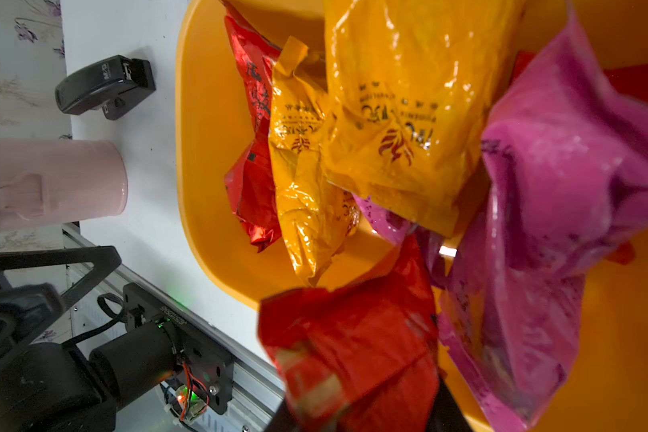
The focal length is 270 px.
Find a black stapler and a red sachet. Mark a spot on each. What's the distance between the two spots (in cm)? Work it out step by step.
Black stapler: pixel (113, 84), depth ~ 25.5 cm
Red sachet: pixel (249, 181), depth ~ 15.4 cm
Offset in the image plane ~ 19.4 cm
Depth offset = 25.5 - 15.4 = 10.1 cm
Total distance = sqrt(offset in the image plane**2 + depth offset**2) = sqrt(19.4**2 + 10.1**2) = 21.9 cm
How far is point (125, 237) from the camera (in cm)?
33.8
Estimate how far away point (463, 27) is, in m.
0.07
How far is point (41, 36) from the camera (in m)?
0.37
